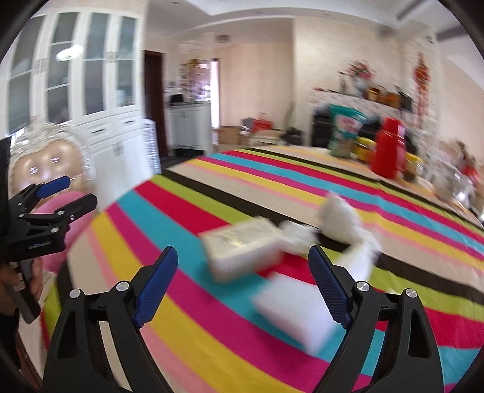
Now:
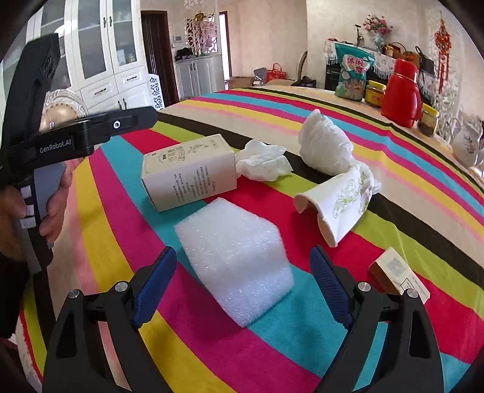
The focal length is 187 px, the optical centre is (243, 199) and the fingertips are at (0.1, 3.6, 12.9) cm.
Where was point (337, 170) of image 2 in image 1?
[350, 241]
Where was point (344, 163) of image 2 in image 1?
[355, 235]
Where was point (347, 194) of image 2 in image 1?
[361, 262]
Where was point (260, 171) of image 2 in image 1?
[300, 248]
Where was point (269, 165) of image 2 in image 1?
[306, 243]
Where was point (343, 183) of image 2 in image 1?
[357, 255]
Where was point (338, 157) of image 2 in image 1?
[351, 230]
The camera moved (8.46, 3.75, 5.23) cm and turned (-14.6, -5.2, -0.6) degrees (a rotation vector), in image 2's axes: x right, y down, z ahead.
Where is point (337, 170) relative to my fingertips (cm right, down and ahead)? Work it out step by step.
Same point in image 1: (350, 241)
Lens distortion: too large to triangulate
Depth by eye ≈ 21.5 cm
Right of the camera ≈ 11.9 cm
Down from the camera ≈ -3.7 cm
From the fingertips = (right, down, depth) - fingertips = (11.9, -3.7, 21.5) - (0.1, 3.6, 12.9) = (11.8, -7.3, 8.6) cm
Between the fingers? no
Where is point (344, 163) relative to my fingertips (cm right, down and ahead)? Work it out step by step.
Same point in image 1: (355, 235)
Lens distortion: too large to triangulate
Depth by eye ≈ 20.5 cm
Right of the camera ≈ 12.4 cm
Down from the camera ≈ -4.5 cm
From the fingertips = (right, down, depth) - fingertips = (12.4, -4.5, 20.5) - (0.1, 3.6, 12.9) = (12.3, -8.1, 7.6) cm
Between the fingers? no
